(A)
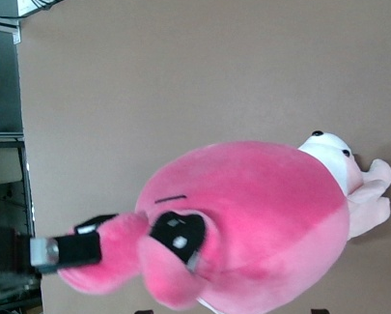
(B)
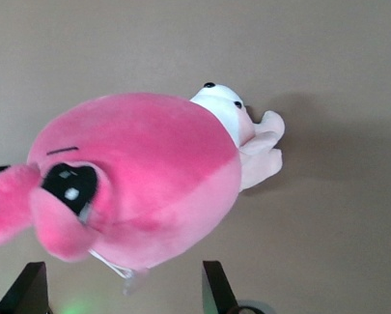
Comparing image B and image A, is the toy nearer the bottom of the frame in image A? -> yes
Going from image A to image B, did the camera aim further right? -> yes
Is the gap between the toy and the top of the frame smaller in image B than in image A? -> yes
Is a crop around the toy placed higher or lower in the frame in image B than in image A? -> higher
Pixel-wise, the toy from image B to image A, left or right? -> right
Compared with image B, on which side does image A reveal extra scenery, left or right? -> left
